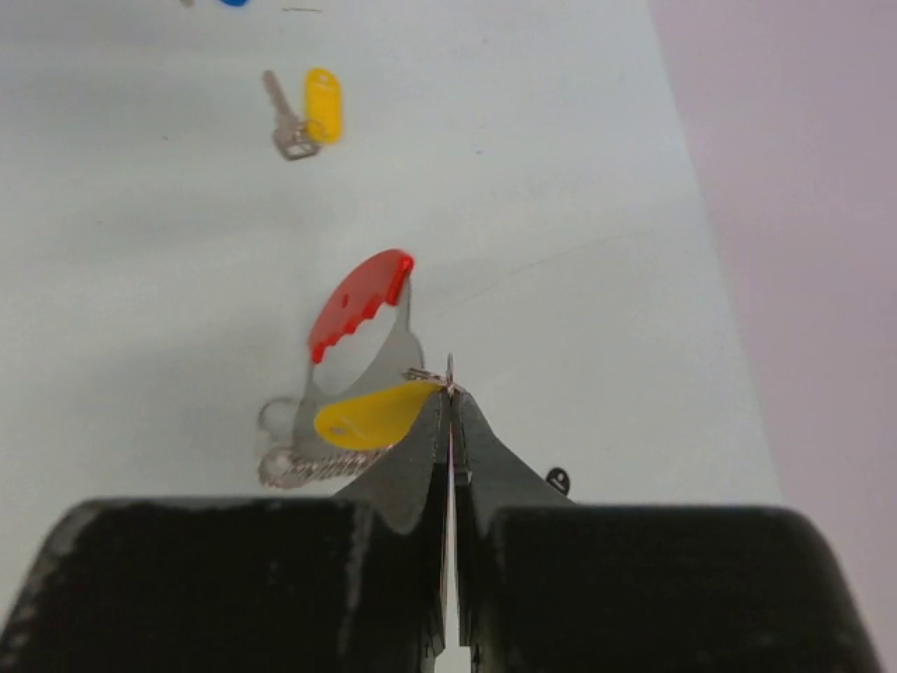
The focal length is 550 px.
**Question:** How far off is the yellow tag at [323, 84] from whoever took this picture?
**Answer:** 32.8 cm

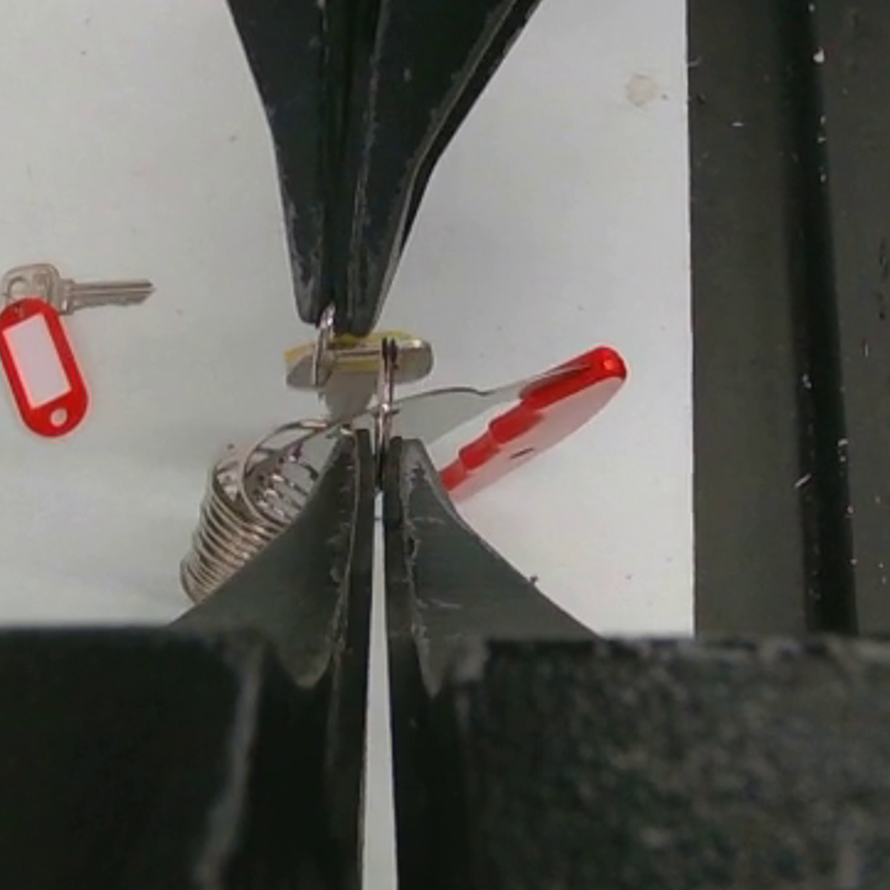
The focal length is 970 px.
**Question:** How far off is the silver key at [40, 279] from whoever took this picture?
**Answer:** 32.4 cm

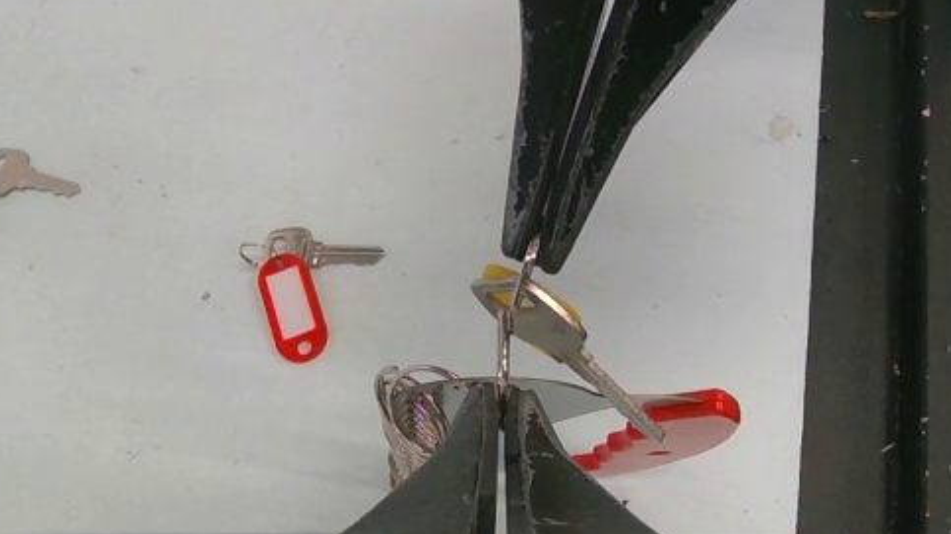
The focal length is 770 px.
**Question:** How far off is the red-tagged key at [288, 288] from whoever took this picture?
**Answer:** 32.1 cm

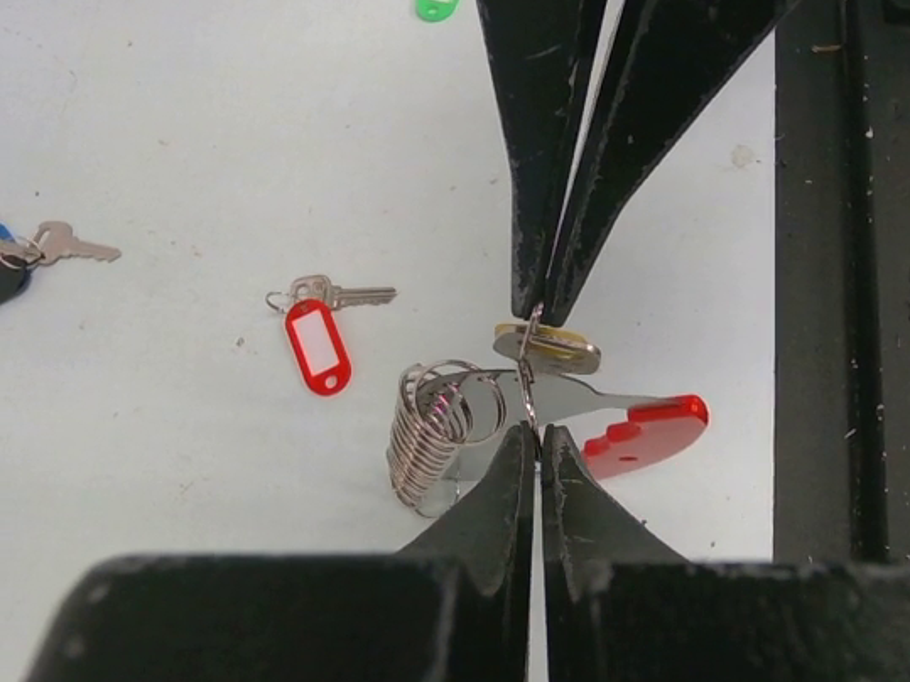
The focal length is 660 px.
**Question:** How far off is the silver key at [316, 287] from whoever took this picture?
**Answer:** 31.7 cm

